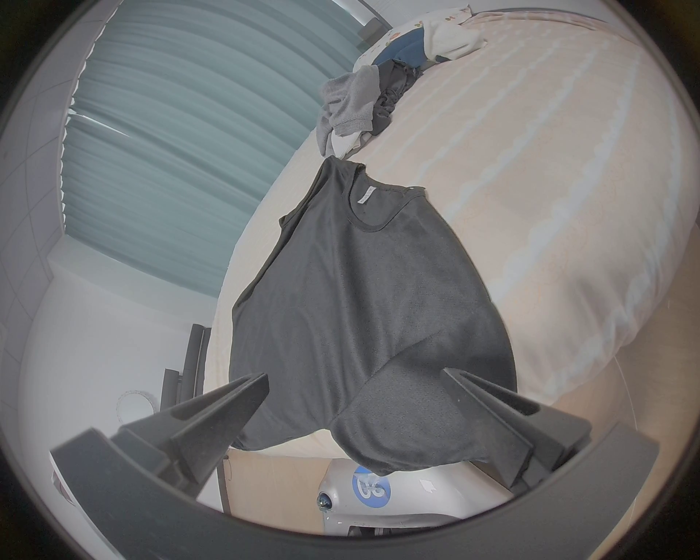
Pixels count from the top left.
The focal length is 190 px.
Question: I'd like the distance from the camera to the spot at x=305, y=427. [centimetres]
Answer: About 18.8 centimetres

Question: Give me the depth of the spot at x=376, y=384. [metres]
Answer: About 0.146 metres

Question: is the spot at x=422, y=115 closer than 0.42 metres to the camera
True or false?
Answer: True

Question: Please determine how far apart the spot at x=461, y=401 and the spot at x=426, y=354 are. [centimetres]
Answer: About 6.0 centimetres

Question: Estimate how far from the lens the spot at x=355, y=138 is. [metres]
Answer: About 0.323 metres

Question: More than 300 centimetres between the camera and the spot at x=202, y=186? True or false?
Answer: False

